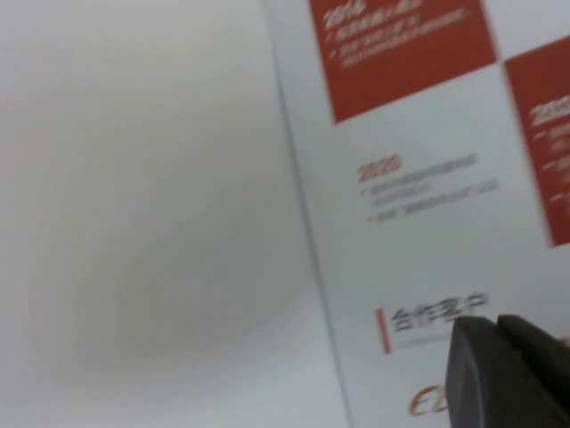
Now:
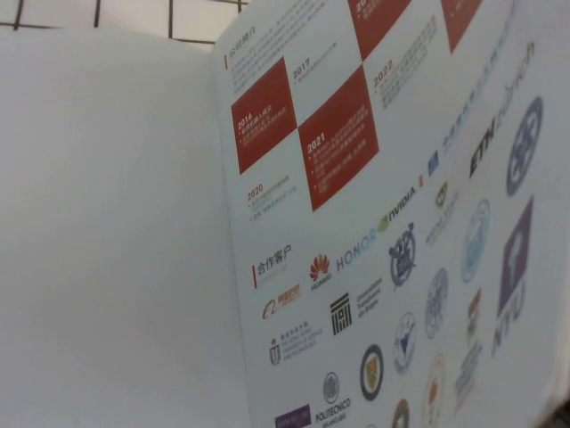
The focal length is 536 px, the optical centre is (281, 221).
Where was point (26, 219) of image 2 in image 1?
out of view
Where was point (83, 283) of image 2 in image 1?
[85, 325]
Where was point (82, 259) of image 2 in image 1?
[72, 272]
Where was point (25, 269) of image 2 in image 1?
out of view
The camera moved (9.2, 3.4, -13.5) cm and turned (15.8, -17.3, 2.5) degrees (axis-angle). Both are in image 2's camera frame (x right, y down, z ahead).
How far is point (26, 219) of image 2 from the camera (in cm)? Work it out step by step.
Same point in image 1: out of view, so can't triangulate
Depth by eye: about 28.2 cm
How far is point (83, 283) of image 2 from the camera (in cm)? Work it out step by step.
Same point in image 1: (85, 325)
Lens distortion: small
Without the rotation = (85, 325) rotated by (-15.8, 17.3, -2.5) degrees = (254, 486)
Disparity in y = 486 - 283 = 203 px
Pixels from centre = 486 - 221 = 265 px
Depth = (focal length * move down - pixels from centre * move ahead) / disparity = (536 * 3.4 - 265 * (-13.5)) / 203 = (1822.4 - (-3577.5)) / 203 = 5399.9 / 203 = 26.6 cm
